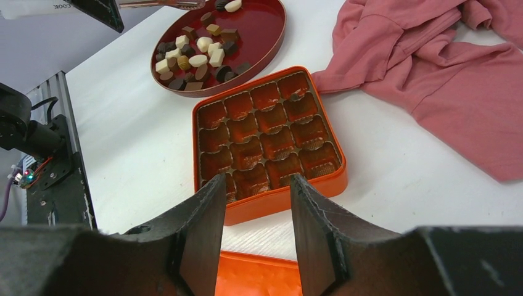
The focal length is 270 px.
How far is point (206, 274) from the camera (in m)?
0.089
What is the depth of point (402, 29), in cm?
37.6
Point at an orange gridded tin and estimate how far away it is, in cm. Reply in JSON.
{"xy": [264, 138], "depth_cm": 36.4}
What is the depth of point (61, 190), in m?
0.488
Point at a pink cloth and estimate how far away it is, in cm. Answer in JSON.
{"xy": [451, 80], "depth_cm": 35.4}
